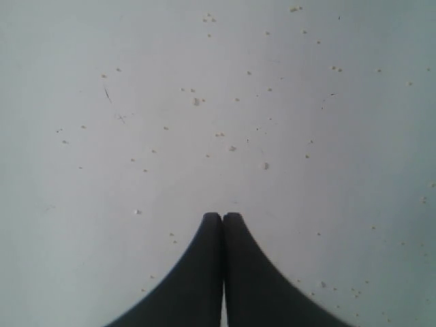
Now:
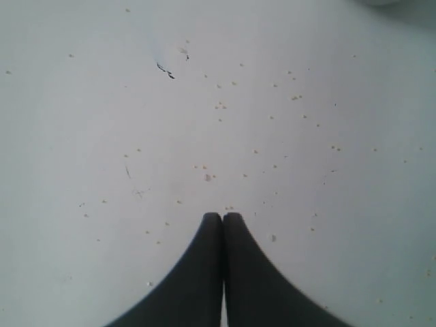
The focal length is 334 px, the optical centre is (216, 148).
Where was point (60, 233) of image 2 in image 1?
[38, 160]
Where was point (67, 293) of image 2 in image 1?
[50, 222]
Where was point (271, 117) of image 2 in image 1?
[267, 32]
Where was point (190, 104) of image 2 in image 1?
[175, 16]
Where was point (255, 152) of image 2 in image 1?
[249, 73]
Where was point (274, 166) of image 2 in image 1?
[269, 89]
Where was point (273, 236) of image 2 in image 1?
[266, 164]
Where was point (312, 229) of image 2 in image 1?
[307, 156]
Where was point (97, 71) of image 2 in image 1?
out of view
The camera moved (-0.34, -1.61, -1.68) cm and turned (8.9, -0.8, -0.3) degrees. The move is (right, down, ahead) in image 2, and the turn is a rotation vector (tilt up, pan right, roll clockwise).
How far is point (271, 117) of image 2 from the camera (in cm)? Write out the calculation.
Match in image 1: (267, 32)
Lens distortion: small
Without the rotation = (267, 32) rotated by (-8.9, 0.8, 0.3) degrees = (270, 88)
Shift in y = 88 − 117 = -29 px
Pixels from centre = 88 − 148 = -60 px
Depth = (focal length × move down − pixels from centre × move ahead) ÷ shift = (334 × (-1.61) − (-60) × (-1.68)) ÷ (-29) = (-537.74 − 100.8) ÷ (-29) = -638.54 ÷ (-29) = 22.0 cm
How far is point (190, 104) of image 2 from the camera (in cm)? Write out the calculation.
Match in image 1: (175, 16)
Lens distortion: small
Without the rotation = (175, 16) rotated by (-8.9, 0.8, 0.3) degrees = (182, 73)
Shift in y = 73 − 104 = -31 px
Pixels from centre = 73 − 148 = -75 px
Depth = (focal length × move down − pixels from centre × move ahead) ÷ shift = (334 × (-1.61) − (-75) × (-1.68)) ÷ (-31) = (-537.74 − 126) ÷ (-31) = -663.74 ÷ (-31) = 21.4 cm
